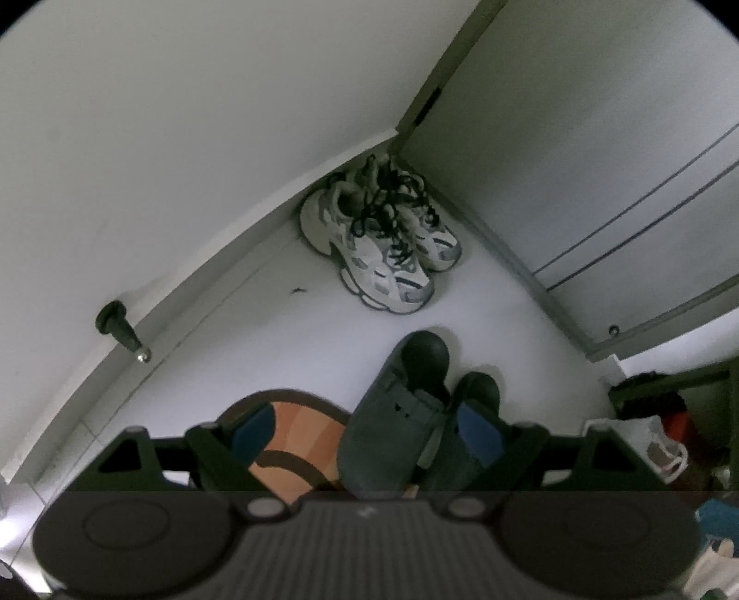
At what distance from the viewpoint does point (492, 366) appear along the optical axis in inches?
24.75

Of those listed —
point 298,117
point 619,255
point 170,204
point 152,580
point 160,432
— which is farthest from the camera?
point 619,255

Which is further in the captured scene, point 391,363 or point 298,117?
point 391,363

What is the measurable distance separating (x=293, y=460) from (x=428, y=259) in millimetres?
396

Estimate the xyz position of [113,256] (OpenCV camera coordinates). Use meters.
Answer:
(-0.233, -0.065, 0.248)

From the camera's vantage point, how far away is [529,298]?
741mm

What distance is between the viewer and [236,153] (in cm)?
30.0

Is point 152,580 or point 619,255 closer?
point 152,580

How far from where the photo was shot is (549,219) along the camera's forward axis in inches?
24.75

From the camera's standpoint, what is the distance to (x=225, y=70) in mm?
190

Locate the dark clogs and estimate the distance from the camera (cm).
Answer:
(402, 416), 44.9 cm

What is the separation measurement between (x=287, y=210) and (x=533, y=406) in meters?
0.60

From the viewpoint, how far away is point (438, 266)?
599 mm

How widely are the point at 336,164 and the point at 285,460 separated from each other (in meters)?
0.46

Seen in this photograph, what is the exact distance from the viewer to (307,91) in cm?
30.3

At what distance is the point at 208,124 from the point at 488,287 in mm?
618

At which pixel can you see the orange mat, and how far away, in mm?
(300, 439), 452 mm

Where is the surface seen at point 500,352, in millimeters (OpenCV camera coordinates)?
(273, 51, 649)

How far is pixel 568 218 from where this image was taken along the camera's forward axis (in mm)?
600
